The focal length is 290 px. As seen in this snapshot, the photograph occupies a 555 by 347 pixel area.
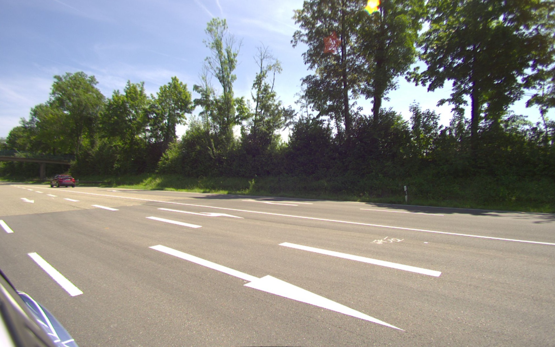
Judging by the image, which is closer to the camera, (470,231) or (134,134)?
(470,231)

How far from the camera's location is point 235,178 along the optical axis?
28655 millimetres

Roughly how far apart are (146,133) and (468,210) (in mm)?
38624

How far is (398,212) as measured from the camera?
10.7 meters

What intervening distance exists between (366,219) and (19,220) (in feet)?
37.5

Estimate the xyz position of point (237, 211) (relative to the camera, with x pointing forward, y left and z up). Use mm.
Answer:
(11386, 1409, -1505)

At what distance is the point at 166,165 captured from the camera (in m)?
37.8

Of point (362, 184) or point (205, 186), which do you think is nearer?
point (362, 184)

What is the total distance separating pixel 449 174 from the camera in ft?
55.4

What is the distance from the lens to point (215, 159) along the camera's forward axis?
1225 inches

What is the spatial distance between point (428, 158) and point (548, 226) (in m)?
12.7

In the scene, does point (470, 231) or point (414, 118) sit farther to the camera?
point (414, 118)

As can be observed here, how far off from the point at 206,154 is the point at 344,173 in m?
16.7

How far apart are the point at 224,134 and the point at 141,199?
16.0 metres

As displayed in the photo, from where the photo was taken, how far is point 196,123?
37.2 metres

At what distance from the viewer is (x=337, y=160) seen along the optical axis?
21.8 meters

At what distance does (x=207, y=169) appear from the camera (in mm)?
31527

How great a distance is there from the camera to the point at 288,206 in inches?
506

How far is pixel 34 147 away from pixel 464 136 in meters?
89.8

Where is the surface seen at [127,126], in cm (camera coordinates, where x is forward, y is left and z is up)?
(4168, 2099, 642)

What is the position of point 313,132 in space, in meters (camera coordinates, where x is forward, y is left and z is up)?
(24.31, -3.41, 3.27)

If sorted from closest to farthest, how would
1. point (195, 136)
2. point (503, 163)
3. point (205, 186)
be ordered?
point (503, 163) → point (205, 186) → point (195, 136)

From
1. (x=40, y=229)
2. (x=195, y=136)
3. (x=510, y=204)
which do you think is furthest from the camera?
(x=195, y=136)
